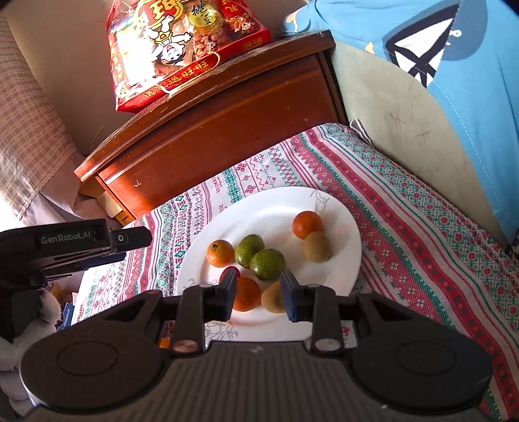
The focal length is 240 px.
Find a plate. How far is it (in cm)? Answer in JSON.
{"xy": [267, 213], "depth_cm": 29.0}
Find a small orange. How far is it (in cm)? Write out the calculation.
Position in the image: (307, 221)
Edges: (292, 229), (320, 218)
Size in the image = √((320 − 292)² + (229 − 218)²) = 30 px
Real size ≈ 2.9 cm
Depth = focal length × real size ÷ size in the image = 240 × 2.9 ÷ 30 = 23.2 cm
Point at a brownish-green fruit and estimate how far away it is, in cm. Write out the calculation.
Position in the image: (316, 243)
Edges: (313, 231), (320, 262)
Size in the image = √((320 − 313)² + (262 − 231)²) = 32 px
Real size ≈ 2.8 cm
Depth = focal length × real size ÷ size in the image = 240 × 2.8 ÷ 32 = 21.0 cm
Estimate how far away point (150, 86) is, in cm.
45.6
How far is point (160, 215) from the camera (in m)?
0.395
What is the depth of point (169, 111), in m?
0.311
